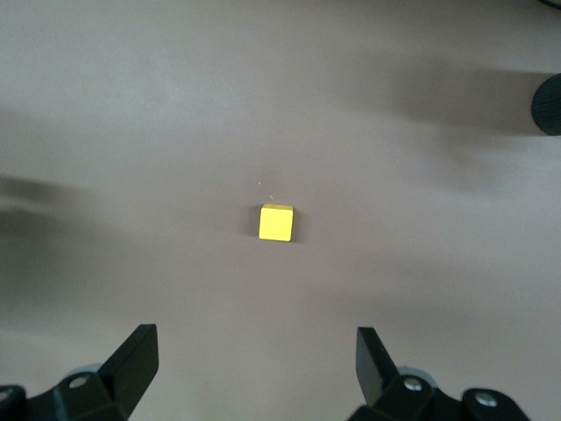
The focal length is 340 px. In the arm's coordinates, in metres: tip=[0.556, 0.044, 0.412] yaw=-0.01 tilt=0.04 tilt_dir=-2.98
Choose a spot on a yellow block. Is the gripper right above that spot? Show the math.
Yellow block: pixel (275, 224)
Where the gripper would land: (283, 221)
Offset right in the image: about -0.012 m
Offset up in the image: about -0.004 m
Image right, in the arm's axes = (cos(yaw), sin(yaw)) = (cos(-0.01), sin(-0.01)) = (1.000, -0.010)
Image up, in the arm's axes = (-sin(yaw), cos(yaw)) = (0.010, 1.000)
Move = offset right * image right + offset up * image up = -0.012 * (1.000, -0.010) + (-0.004) * (0.010, 1.000) = (-0.012, -0.004) m
Target = tip + move = (0.556, 0.044) + (-0.012, -0.004) = (0.544, 0.040) m
Length of the move = sqrt((-0.012)^2 + (-0.004)^2) = 0.013 m
Lined up (within 0.02 m)? 0.013 < 0.02, so yes
